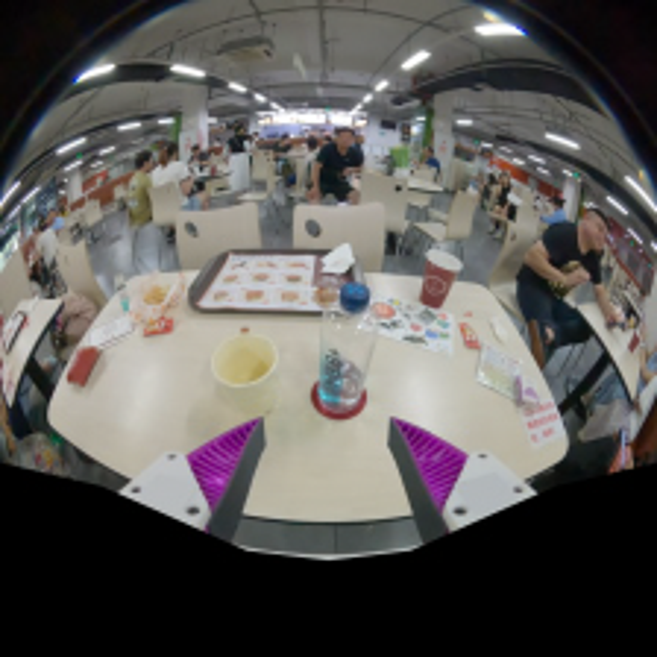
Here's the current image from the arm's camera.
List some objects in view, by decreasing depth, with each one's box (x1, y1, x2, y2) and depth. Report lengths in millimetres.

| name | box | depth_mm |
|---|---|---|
| beige chair | [150, 182, 182, 226] | 1706 |
| beige chair | [414, 191, 478, 258] | 1636 |
| beige chair | [361, 173, 408, 252] | 1605 |
| beige chair | [293, 202, 387, 273] | 863 |
| beige chair | [176, 202, 261, 270] | 837 |
| crumpled white napkin | [323, 243, 355, 273] | 685 |
| brown serving tray | [188, 249, 364, 317] | 649 |
| colorful printed paper sheet | [199, 255, 320, 311] | 628 |
| colorful printed paper sheet | [372, 296, 455, 355] | 542 |
| red paper cup | [419, 249, 463, 308] | 524 |
| clear plastic bottle | [114, 273, 129, 314] | 498 |
| red ketchup packet | [144, 317, 173, 337] | 492 |
| colorful printed paper sheet | [478, 343, 522, 402] | 451 |
| clear plastic bottle | [317, 285, 378, 416] | 261 |

